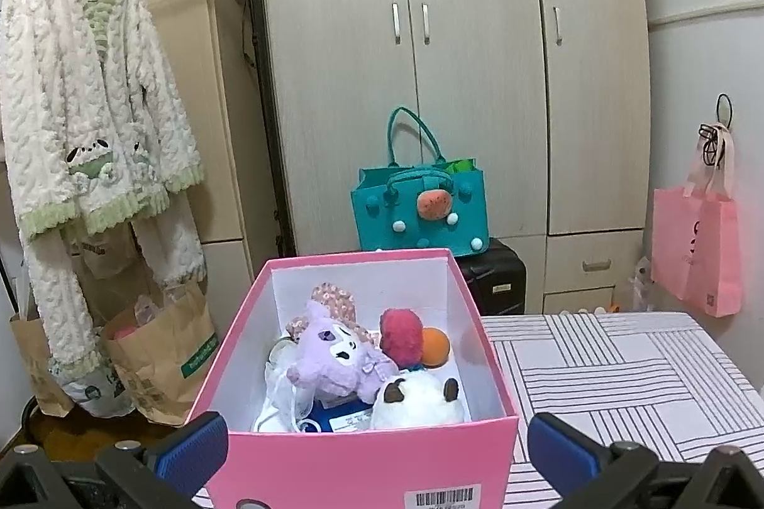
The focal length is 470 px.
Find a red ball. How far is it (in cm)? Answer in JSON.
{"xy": [400, 325], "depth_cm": 44.6}
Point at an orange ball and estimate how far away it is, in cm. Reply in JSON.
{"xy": [435, 340], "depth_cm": 47.5}
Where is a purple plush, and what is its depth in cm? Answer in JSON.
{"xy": [337, 362], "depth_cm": 36.7}
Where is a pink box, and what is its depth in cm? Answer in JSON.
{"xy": [330, 484], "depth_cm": 26.9}
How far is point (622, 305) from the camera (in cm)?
126.7
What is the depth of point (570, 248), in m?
1.256
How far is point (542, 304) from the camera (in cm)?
133.2
